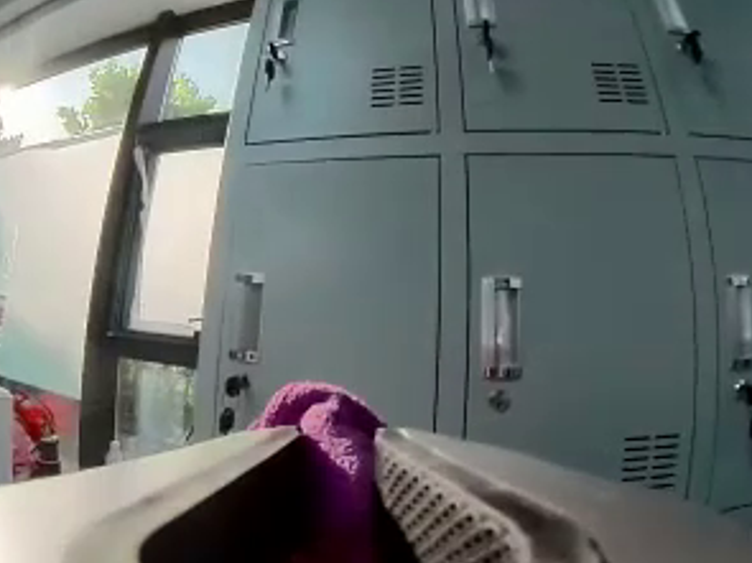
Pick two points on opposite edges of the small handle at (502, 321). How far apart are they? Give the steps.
Physical span ≈ 10.7 cm
Opposite edges: (502, 276), (502, 378)
Span in pixels = 378 − 276 = 102 px
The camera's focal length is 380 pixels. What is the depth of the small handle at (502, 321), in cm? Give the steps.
Distance from the camera = focal length × physical span ÷ span in pixels = 380 × 10.7 ÷ 102 = 39.9 cm
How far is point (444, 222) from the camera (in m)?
0.420
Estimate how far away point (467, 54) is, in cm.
46.5
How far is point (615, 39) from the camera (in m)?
0.422
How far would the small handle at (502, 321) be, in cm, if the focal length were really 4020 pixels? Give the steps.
Distance from the camera = focal length × physical span ÷ span in pixels = 4020 × 10.7 ÷ 102 = 421.7 cm
